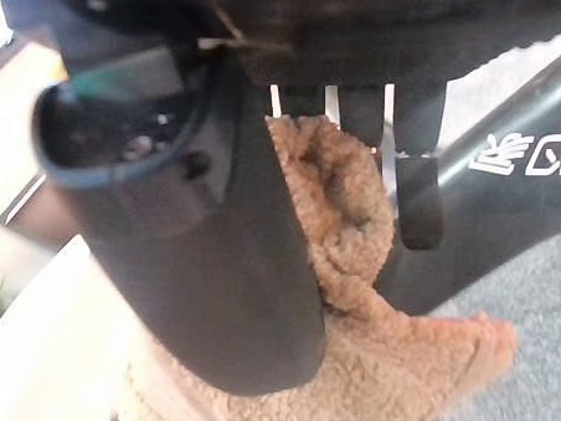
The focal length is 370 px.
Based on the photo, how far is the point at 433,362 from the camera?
89 millimetres

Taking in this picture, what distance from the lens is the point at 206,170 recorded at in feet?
0.18

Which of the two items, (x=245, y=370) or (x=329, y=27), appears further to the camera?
(x=245, y=370)

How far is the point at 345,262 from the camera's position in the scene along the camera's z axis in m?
0.08

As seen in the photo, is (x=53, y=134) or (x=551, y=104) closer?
(x=53, y=134)

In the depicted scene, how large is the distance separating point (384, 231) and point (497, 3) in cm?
4.8

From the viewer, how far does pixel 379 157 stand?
0.10 meters

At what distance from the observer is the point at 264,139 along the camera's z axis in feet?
0.21

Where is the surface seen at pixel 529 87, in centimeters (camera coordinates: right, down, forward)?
(12.9, -6.4, 17.8)

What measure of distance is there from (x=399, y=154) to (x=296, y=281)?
54 millimetres

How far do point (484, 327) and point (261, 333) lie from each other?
0.06m

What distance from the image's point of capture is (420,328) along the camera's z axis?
3.48 inches

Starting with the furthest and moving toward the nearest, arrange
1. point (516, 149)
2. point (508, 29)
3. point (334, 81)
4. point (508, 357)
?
1. point (516, 149)
2. point (508, 357)
3. point (334, 81)
4. point (508, 29)

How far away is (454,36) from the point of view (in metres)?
0.05

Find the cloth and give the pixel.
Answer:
(400, 376)

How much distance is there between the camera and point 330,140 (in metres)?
0.09

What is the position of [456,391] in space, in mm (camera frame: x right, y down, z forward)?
(43, 45, 91)

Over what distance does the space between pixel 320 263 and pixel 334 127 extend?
34 millimetres
